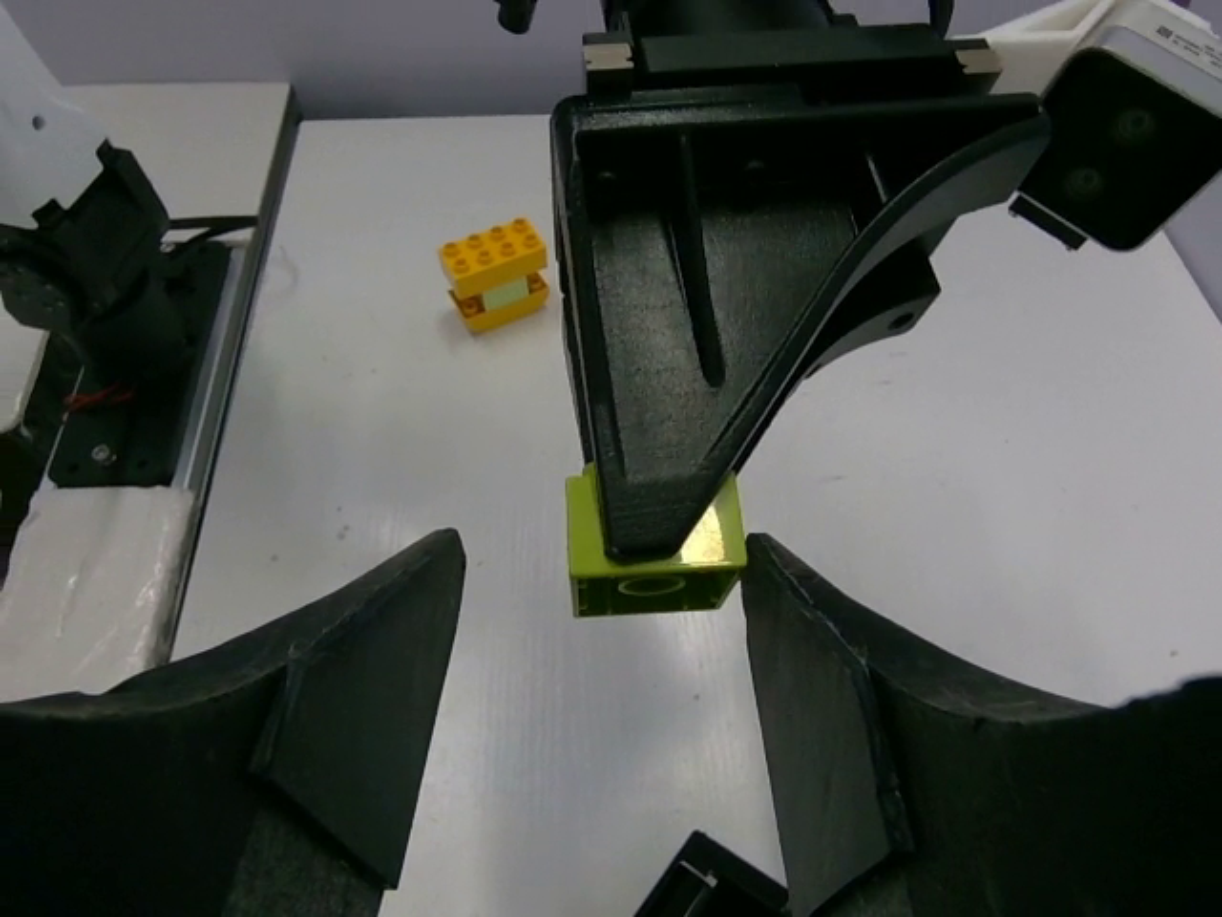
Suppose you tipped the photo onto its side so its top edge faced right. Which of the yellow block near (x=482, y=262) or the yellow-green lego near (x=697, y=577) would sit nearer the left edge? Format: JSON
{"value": "the yellow-green lego"}
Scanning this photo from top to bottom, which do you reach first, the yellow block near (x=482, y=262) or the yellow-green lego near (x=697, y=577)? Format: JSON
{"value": "the yellow block"}
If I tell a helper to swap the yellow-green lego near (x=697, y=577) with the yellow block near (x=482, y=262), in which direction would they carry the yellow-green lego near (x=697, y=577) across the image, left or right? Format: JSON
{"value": "left"}
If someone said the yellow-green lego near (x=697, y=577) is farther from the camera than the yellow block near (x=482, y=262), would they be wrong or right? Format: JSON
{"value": "wrong"}
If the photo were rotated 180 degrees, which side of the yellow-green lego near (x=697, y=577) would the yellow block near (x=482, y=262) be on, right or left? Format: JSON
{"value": "right"}
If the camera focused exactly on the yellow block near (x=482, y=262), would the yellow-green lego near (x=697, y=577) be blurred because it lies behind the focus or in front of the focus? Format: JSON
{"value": "in front of the focus"}
